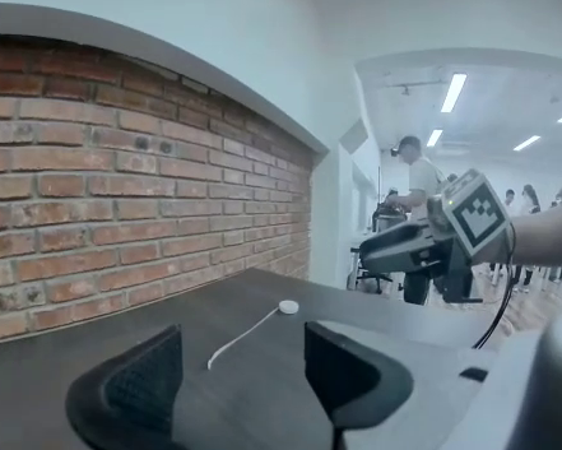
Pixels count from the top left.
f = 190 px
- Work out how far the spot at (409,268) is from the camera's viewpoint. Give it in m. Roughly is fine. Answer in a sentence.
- The depth of the spot at (409,268) is 0.22 metres.
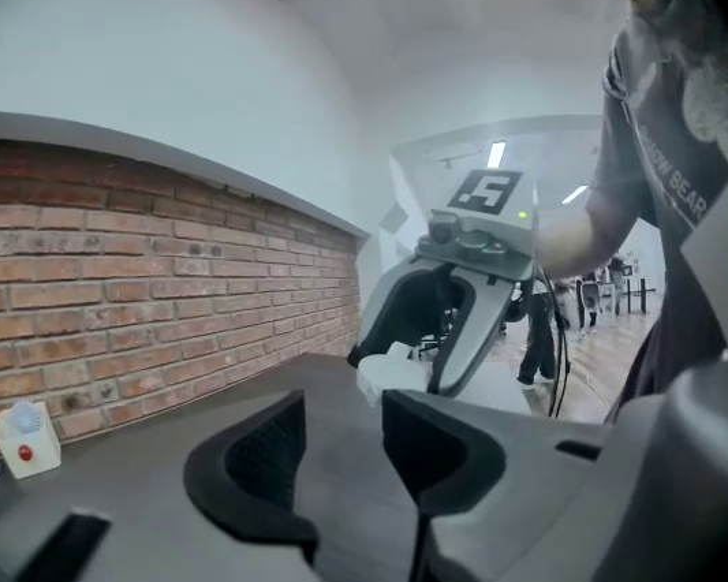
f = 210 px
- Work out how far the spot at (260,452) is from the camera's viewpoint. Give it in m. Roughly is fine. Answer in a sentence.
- The depth of the spot at (260,452) is 0.06 metres.
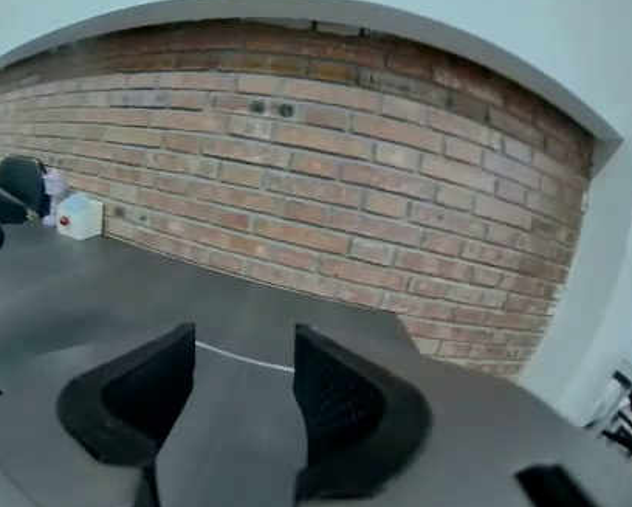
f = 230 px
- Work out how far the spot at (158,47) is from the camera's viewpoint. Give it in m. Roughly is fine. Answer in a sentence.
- The depth of the spot at (158,47) is 0.41 metres.
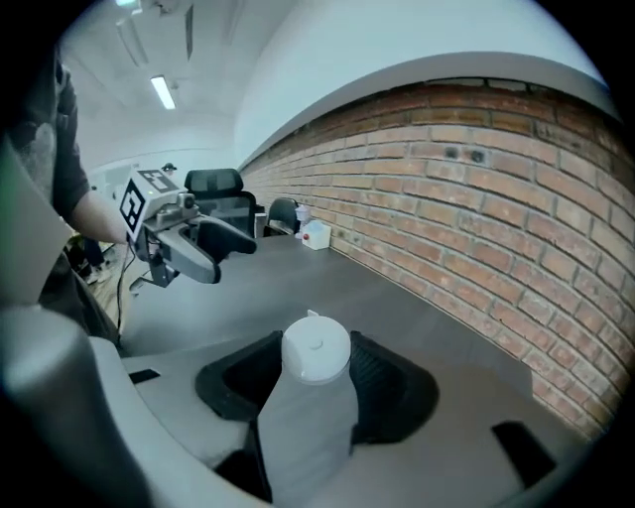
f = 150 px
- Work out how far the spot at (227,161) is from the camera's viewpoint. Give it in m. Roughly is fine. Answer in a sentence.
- The depth of the spot at (227,161) is 3.04 metres.
